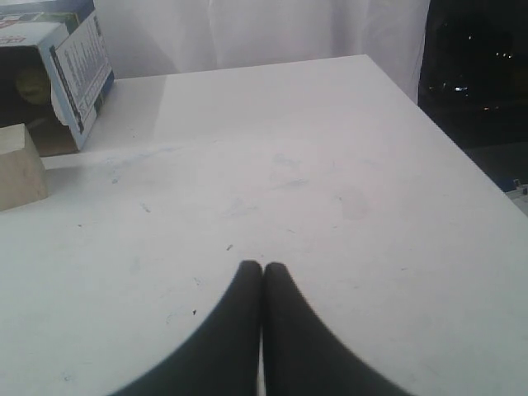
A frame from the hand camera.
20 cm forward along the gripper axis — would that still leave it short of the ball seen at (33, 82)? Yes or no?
Yes.

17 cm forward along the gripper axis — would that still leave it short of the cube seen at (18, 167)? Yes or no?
Yes.

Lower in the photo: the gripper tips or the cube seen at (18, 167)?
In the photo, the gripper tips appear lower than the cube seen at (18, 167).

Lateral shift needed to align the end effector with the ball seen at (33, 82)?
Roughly 24.9 cm to the left.

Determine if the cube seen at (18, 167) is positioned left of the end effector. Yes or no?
Yes.

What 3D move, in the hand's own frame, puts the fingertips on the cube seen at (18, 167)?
Shift 24.7 cm to the left, 6.2 cm down and 30.1 cm forward.

